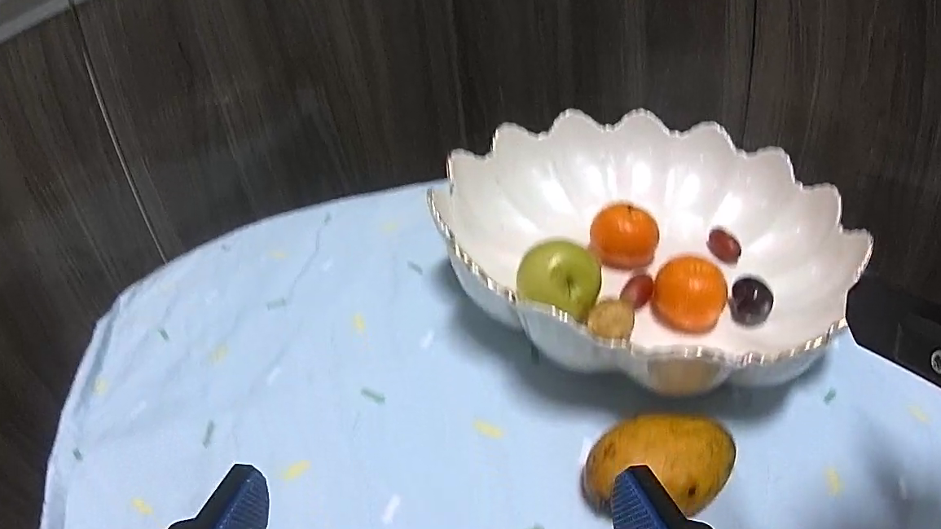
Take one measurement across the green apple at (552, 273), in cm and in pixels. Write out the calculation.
Actual size ≈ 4.8 cm
Edges: (520, 261), (600, 292)
Apparent size = √((600 − 520)² + (292 − 261)²) = 86 px
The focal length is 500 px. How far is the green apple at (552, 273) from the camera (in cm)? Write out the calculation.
Depth = focal length × actual size ÷ apparent size = 500 × 4.8 ÷ 86 = 27.9 cm
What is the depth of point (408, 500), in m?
0.225
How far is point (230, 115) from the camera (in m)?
0.436
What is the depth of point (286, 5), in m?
0.414
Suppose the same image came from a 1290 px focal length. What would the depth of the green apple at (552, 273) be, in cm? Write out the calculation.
Depth = focal length × actual size ÷ apparent size = 1290 × 4.8 ÷ 86 = 72.0 cm
